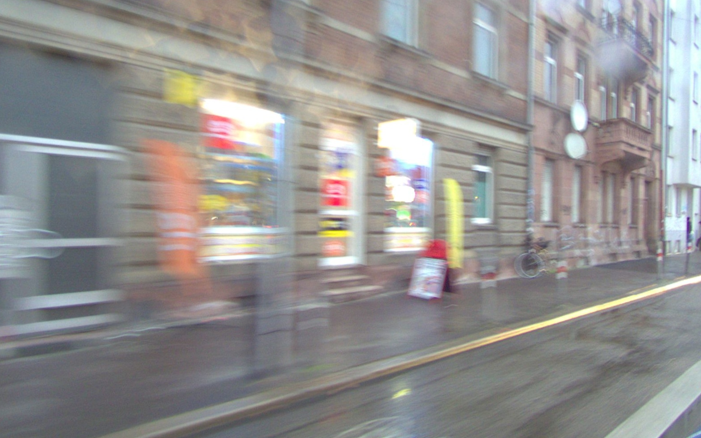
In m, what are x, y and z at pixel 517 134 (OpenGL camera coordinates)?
(4.56, 2.22, -12.13)

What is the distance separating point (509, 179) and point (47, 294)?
10319mm

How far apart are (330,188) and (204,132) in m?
2.71

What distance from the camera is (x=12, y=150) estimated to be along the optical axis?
5.06m

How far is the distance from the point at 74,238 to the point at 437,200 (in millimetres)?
7027

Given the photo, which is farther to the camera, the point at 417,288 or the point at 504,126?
the point at 504,126

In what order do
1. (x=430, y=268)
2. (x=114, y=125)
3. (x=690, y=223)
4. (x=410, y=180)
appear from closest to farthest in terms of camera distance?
(x=114, y=125) → (x=430, y=268) → (x=410, y=180) → (x=690, y=223)

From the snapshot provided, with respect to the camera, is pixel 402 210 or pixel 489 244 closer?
pixel 402 210

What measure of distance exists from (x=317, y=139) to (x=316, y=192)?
885 millimetres

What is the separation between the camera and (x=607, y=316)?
16675 mm

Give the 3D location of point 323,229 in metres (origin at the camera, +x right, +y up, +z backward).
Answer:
(-0.48, -0.19, -7.74)

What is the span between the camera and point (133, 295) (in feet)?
18.6

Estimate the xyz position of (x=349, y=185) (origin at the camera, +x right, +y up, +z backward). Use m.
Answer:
(-0.02, 0.62, -8.60)

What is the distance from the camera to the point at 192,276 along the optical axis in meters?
5.76

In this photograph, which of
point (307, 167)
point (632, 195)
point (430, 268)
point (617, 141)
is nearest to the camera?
point (307, 167)

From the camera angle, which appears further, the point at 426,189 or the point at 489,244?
the point at 489,244

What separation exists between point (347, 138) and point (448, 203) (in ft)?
9.52

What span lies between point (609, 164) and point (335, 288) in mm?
13469

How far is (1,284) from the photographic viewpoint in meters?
5.04

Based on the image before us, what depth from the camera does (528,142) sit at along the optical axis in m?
12.3

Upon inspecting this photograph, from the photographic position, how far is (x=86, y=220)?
219 inches

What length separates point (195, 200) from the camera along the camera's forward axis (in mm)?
6235

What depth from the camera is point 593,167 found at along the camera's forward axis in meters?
15.4
